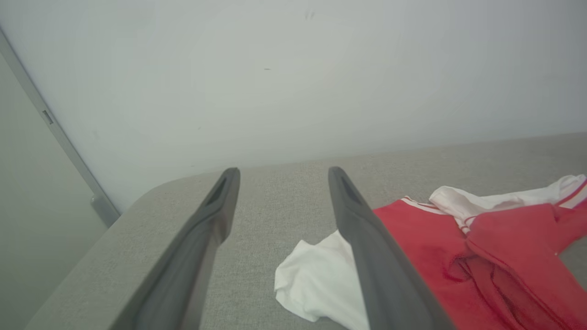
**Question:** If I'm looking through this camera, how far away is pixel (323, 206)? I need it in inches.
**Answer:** Around 12.2 in

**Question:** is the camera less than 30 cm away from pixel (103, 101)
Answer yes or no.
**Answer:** No

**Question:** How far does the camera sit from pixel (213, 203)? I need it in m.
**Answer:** Around 0.081 m

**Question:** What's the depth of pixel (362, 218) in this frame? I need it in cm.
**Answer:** Around 7.6 cm

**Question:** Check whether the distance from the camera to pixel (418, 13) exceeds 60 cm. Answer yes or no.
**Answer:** No

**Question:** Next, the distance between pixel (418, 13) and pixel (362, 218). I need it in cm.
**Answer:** Around 53.3 cm

